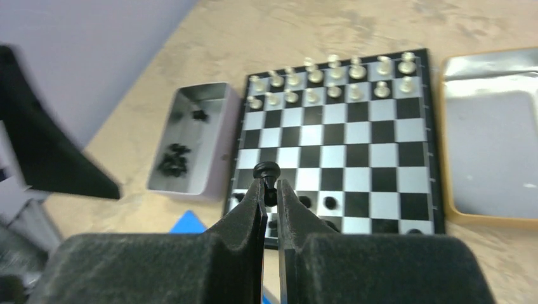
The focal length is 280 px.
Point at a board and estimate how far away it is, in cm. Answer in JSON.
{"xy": [352, 148], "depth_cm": 36.1}
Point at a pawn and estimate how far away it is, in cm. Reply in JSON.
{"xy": [382, 91], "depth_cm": 36.8}
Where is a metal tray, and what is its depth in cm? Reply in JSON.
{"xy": [488, 101], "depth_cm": 33.3}
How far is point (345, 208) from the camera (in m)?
0.336
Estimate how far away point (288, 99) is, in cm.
42.1
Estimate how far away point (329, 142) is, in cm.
37.6
